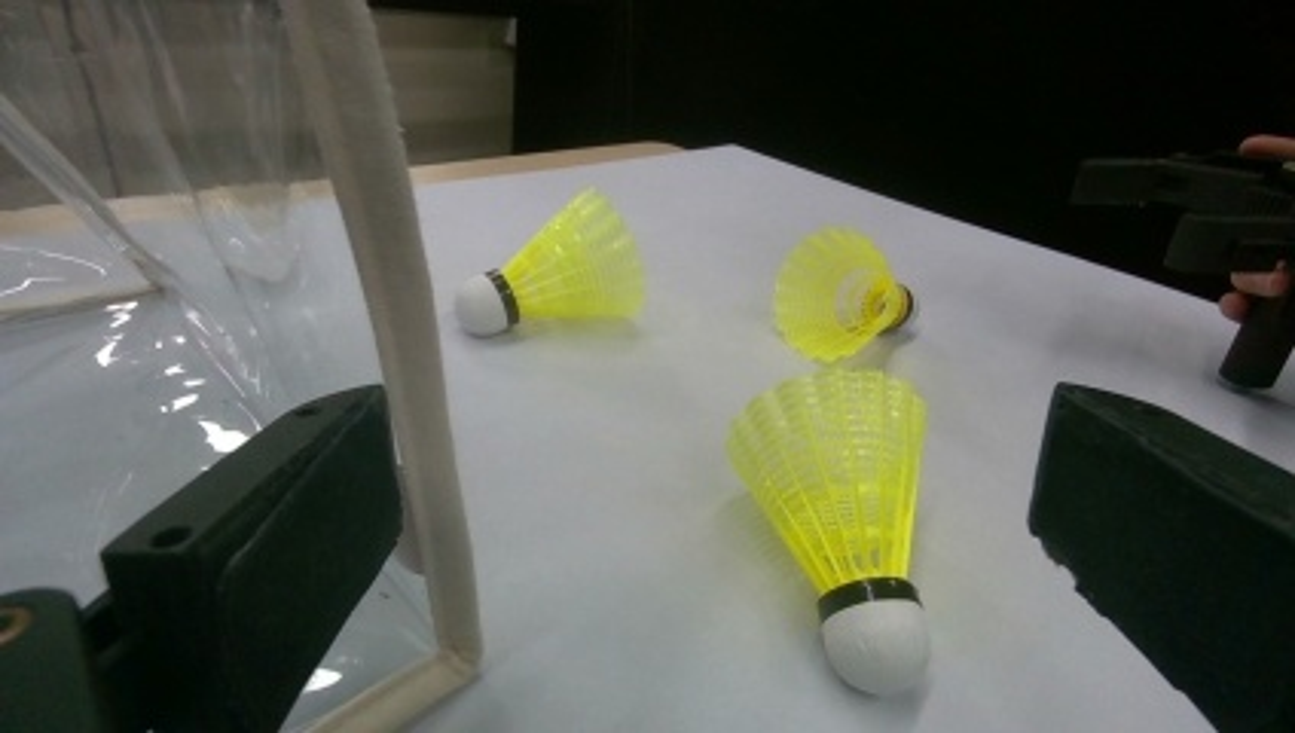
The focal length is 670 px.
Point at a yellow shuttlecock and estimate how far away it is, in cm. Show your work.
Location: (826, 435)
Edges: (825, 371), (829, 658)
Size in the image = sqrt((829 - 825)^2 + (658 - 371)^2) = 287 px
Actual size: about 8.0 cm
Depth = focal length * actual size / size in the image = 670 * 8.0 / 287 = 18.7 cm
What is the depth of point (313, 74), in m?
0.090
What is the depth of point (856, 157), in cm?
91.0
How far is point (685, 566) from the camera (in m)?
0.206
